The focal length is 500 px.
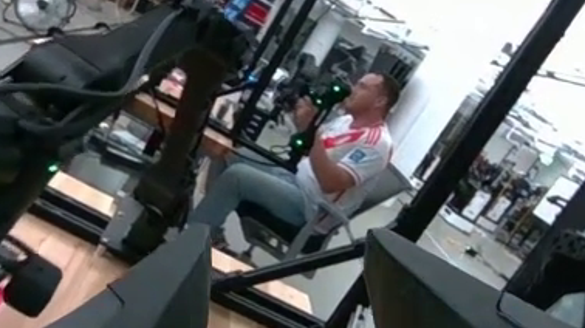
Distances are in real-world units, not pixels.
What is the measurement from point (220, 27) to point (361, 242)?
41.3cm

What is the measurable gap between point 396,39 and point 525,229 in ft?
6.957

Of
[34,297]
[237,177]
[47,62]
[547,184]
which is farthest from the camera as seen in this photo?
[547,184]

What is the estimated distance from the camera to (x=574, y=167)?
454.9 centimetres

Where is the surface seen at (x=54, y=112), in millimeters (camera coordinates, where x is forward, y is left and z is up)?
(383, 188, 41)

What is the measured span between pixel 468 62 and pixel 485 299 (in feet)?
16.212

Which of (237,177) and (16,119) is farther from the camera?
(237,177)

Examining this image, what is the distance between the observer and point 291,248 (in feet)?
6.939

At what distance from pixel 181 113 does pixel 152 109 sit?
1112 mm

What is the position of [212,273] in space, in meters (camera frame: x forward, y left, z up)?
(0.840, 0.136, -0.184)

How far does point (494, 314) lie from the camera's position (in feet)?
0.231

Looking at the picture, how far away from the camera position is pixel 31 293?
1.401 feet

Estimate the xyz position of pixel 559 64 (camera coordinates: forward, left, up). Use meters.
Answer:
(4.868, -2.479, 0.933)

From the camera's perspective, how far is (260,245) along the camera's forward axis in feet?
7.267

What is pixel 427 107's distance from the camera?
477.8 centimetres

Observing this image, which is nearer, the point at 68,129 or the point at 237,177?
the point at 68,129

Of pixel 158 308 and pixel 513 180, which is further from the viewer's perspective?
pixel 513 180

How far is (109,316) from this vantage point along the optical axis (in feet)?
0.206

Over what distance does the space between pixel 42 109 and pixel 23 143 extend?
0.102 feet

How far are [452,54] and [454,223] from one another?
1.571 meters

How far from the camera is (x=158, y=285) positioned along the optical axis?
73 millimetres

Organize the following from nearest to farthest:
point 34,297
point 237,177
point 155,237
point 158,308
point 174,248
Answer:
point 158,308
point 174,248
point 34,297
point 155,237
point 237,177

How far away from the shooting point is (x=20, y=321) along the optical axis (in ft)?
1.791
